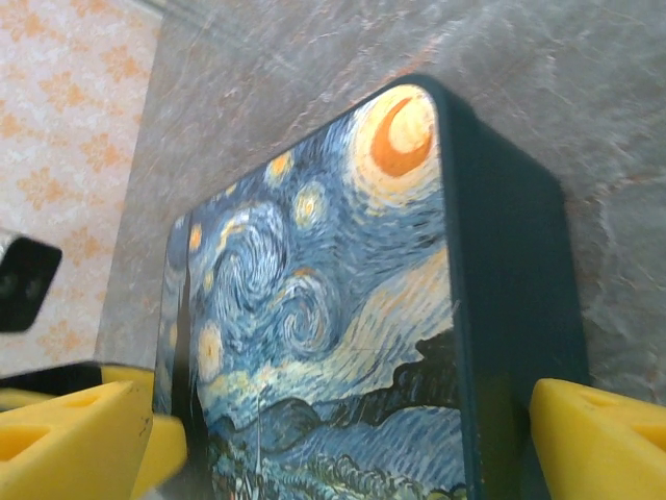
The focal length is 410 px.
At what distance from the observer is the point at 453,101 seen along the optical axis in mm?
98

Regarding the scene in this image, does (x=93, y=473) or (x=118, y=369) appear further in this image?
(x=118, y=369)

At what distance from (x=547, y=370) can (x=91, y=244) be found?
2.165 ft

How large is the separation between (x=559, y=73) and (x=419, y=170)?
0.098m

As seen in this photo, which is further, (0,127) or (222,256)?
(0,127)

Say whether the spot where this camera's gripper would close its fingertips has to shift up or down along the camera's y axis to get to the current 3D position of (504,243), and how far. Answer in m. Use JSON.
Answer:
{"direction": "up", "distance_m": 0.036}

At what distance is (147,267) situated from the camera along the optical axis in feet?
1.515

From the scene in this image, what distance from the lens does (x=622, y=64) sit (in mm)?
138

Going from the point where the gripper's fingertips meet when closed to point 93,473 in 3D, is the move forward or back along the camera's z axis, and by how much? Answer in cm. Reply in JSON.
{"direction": "back", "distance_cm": 1.9}

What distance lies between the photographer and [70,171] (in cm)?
58.6

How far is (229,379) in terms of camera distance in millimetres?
148

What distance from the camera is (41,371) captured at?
0.194 m

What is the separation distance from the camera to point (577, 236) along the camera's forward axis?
140mm

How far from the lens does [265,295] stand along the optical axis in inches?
5.44

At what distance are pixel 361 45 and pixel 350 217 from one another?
173mm

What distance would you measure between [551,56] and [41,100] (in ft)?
2.128

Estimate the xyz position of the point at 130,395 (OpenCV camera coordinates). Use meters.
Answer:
(-0.045, 0.032, 0.087)

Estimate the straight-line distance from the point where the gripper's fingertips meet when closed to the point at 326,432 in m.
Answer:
0.020

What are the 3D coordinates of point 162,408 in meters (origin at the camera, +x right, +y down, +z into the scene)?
(-0.080, 0.075, 0.186)

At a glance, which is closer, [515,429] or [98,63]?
[515,429]

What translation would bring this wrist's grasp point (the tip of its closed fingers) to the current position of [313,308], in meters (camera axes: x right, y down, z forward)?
(-0.007, -0.017, 0.026)

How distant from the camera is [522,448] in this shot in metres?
0.089

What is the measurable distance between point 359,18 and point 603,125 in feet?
0.552

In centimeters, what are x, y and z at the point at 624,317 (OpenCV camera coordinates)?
(9.0, 2.2, 12.5)

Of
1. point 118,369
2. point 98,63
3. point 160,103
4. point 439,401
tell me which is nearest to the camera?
point 439,401

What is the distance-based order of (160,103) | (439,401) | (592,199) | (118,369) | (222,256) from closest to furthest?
(439,401) → (592,199) → (222,256) → (118,369) → (160,103)

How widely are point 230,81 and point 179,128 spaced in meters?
0.116
